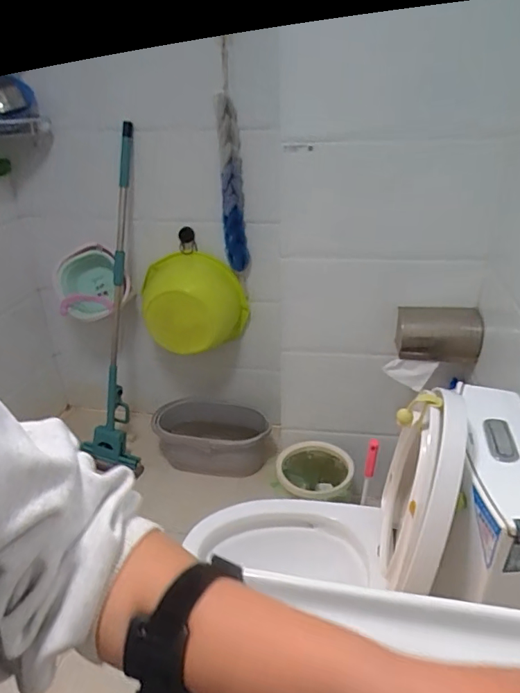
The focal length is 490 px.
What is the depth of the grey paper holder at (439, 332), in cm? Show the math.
Edges: (395, 332), (484, 335)
Real size ≈ 24.2 cm
Size in pixels = √((484 − 395)² + (335 − 332)²) = 89 px
Depth = focal length × real size ÷ size in pixels = 490 × 24.2 ÷ 89 = 133.2 cm
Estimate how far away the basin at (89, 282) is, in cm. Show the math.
Edges: (93, 244), (93, 321)
Real size ≈ 28.7 cm
Size in pixels = 321 − 244 = 77 px
Depth = focal length × real size ÷ size in pixels = 490 × 28.7 ÷ 77 = 182.6 cm
